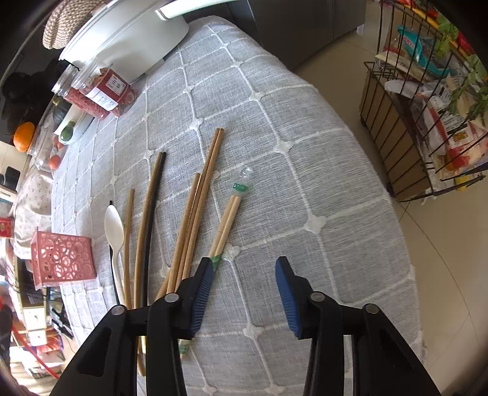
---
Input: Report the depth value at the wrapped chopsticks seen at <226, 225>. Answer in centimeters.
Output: 15.3 cm
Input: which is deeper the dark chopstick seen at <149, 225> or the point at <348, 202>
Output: the dark chopstick seen at <149, 225>
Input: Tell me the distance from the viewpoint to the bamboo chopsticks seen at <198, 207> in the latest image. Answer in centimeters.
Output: 16.1 cm
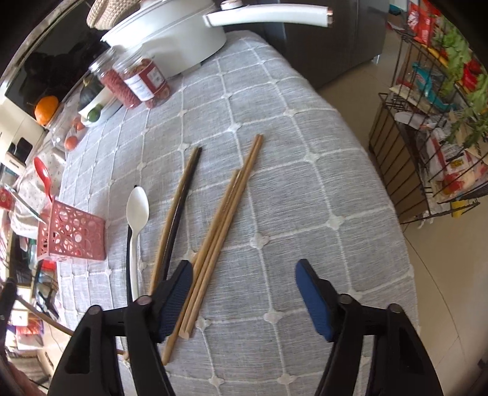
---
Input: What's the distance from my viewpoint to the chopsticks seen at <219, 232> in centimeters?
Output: 17.7 cm
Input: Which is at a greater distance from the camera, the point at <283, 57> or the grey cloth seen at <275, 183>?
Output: the point at <283, 57>
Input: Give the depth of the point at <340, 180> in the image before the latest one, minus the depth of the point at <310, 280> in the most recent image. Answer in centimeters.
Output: 4.5 cm
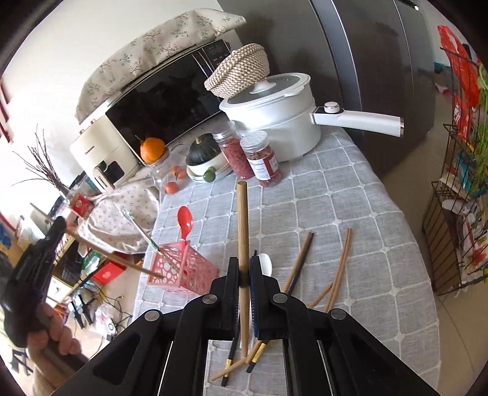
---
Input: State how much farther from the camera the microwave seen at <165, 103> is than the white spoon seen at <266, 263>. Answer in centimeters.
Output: 18.3 cm
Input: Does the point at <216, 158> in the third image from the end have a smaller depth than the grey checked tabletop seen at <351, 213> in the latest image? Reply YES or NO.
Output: YES
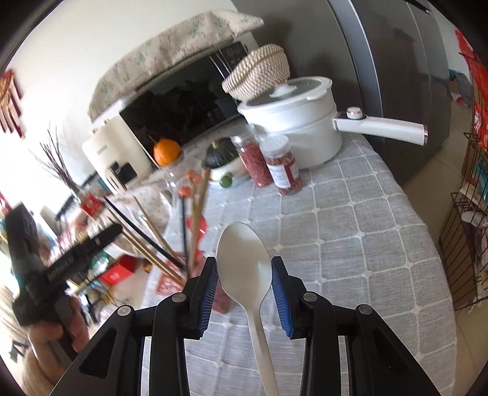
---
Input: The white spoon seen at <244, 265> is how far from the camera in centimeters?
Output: 12.5 cm
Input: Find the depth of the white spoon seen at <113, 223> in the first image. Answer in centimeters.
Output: 18.5 cm
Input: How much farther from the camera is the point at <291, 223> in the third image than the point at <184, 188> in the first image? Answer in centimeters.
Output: 16.6 cm
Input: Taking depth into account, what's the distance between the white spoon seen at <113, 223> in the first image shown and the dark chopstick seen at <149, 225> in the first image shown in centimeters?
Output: 5.9 cm
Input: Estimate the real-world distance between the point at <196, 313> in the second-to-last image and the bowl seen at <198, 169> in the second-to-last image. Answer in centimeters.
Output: 45.0 cm
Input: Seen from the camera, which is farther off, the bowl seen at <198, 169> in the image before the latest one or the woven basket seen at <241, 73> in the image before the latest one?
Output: the bowl
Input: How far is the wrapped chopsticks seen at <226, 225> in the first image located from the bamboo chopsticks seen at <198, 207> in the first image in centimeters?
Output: 3.1 cm
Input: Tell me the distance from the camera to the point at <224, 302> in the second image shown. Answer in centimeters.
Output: 16.2 cm
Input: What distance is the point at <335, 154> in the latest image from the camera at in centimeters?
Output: 39.4 cm
